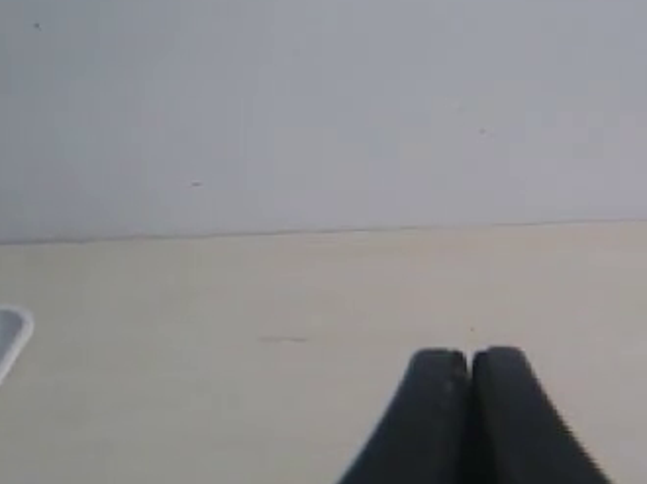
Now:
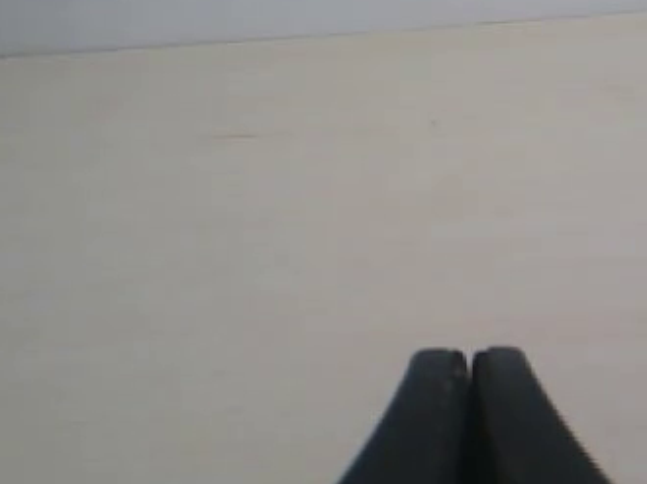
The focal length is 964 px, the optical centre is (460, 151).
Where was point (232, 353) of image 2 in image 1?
out of view
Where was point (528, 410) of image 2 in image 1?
on the gripper
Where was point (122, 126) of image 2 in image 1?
[187, 322]
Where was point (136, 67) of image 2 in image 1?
[202, 257]
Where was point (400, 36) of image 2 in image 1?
[449, 233]
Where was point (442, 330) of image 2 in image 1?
out of view
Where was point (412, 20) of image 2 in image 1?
[461, 218]
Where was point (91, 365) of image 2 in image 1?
out of view
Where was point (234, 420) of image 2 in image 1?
out of view
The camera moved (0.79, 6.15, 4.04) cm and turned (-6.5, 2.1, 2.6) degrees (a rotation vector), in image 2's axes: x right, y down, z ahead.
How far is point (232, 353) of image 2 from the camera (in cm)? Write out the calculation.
Match in image 1: out of view, so can't triangulate
Depth by eye ≈ 40.1 cm
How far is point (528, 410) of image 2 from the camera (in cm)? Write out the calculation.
Match in image 1: it moves with the camera, so can't triangulate
Depth by eye ≈ 9.8 cm
